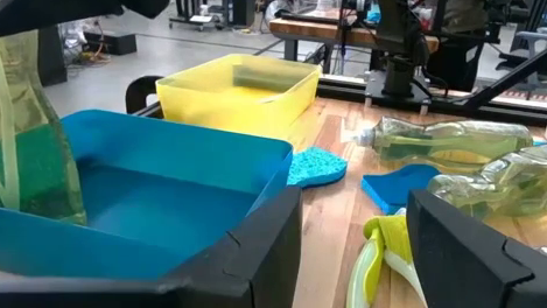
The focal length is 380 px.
Q1. how far the bottle at 5,127 from gripper fingers
Report lengths in centimeters. Round it. Say it as you would aloud.
A1. thirty-one centimetres

